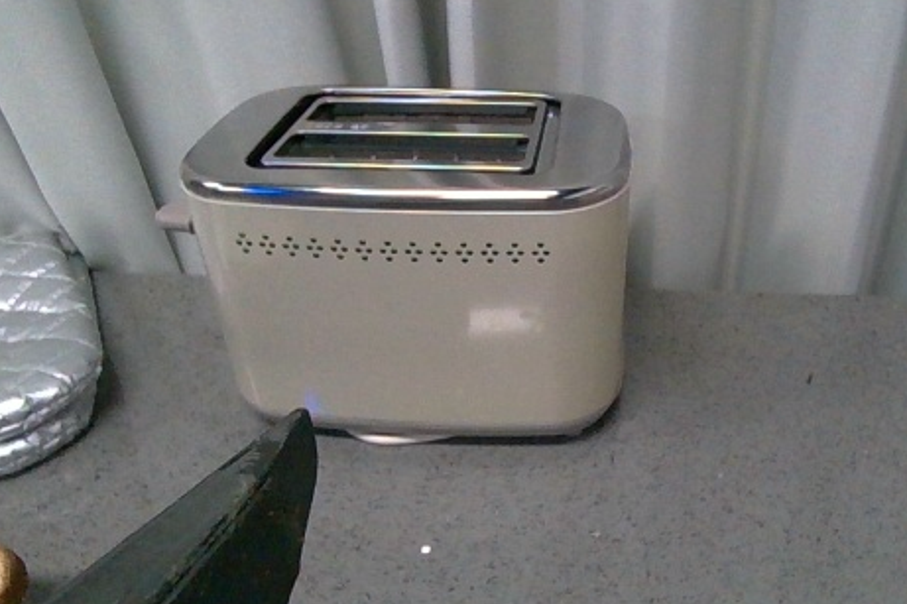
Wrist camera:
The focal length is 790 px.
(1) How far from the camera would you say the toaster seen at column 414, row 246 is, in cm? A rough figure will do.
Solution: 41cm.
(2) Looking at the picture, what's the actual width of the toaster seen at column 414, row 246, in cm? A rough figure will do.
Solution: 23cm.
